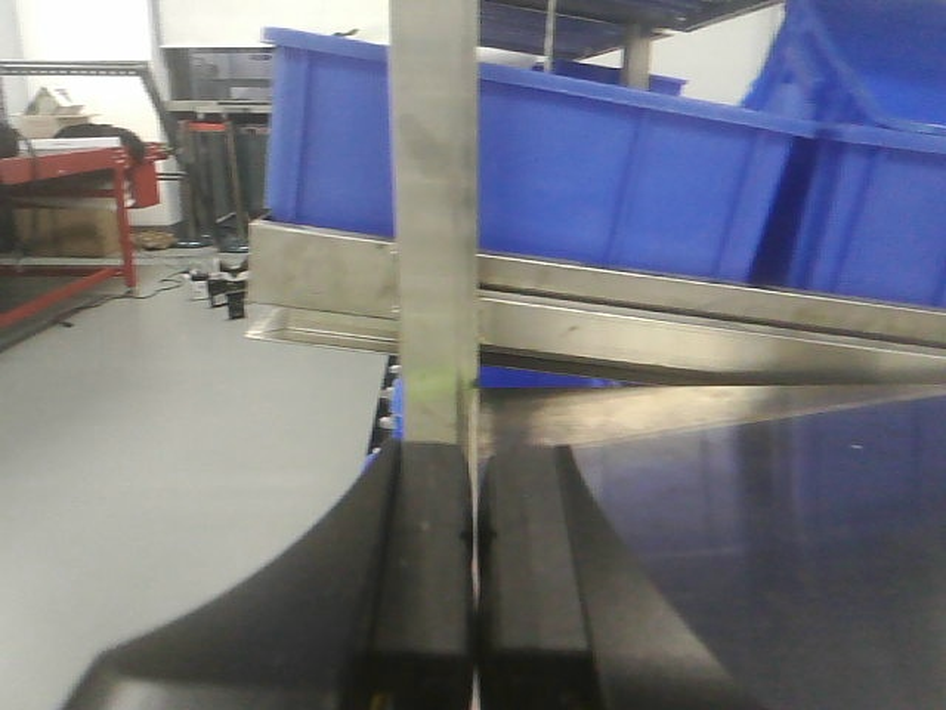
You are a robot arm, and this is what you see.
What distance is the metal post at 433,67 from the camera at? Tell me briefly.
Estimated at 52.6 cm.
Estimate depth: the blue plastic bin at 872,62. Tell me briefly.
Depth: 90.3 cm.
